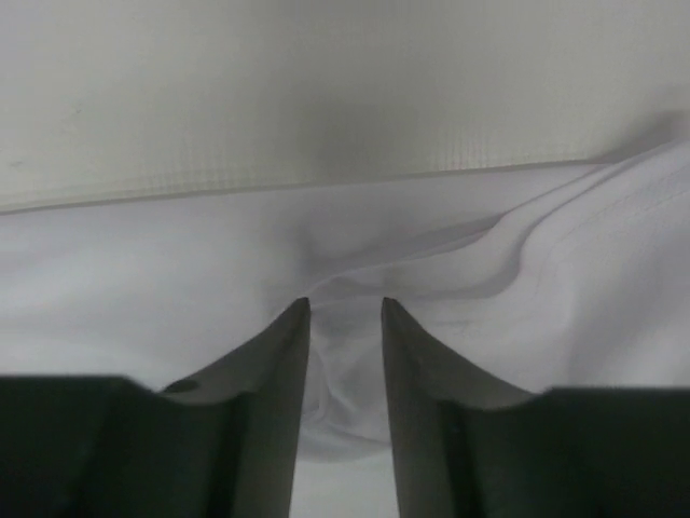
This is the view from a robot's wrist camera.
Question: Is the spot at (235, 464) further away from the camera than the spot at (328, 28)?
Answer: no

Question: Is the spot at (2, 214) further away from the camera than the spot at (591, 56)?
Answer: yes

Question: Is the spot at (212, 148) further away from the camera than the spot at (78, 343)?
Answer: no

